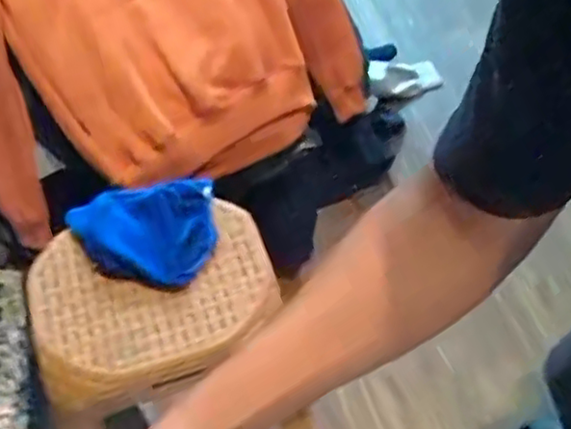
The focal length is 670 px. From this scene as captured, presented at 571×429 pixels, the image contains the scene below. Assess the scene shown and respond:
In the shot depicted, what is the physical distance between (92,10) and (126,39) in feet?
0.21

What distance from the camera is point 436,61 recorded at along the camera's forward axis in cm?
171.2

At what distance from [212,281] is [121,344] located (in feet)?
0.44

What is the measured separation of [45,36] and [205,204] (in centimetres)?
40.8

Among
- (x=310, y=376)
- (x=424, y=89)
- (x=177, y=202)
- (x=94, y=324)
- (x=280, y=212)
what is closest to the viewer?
(x=310, y=376)

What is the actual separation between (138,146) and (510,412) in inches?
30.91

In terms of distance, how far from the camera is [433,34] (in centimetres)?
177.2

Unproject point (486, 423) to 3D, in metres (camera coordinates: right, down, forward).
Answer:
(0.352, 0.366, 1.180)

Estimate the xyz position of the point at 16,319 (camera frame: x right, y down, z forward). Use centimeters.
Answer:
(-48.5, 19.0, 120.5)

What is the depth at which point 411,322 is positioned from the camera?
474 mm

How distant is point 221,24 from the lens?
110.2 centimetres

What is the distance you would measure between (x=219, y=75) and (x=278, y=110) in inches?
5.35

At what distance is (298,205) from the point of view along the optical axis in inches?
56.94

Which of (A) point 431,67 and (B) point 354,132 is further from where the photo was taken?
(A) point 431,67

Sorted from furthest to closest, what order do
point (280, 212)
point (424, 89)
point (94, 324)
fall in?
1. point (424, 89)
2. point (280, 212)
3. point (94, 324)

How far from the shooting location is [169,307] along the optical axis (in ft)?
2.74

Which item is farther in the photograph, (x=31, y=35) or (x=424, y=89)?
(x=424, y=89)

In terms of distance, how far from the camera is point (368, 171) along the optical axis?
151.3cm

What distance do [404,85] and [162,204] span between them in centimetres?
93.7

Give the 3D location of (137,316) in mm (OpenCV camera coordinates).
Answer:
(-182, 126, 822)

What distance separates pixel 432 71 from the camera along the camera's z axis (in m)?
1.69

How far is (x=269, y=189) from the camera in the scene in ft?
4.53

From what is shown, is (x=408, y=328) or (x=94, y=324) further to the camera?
(x=94, y=324)
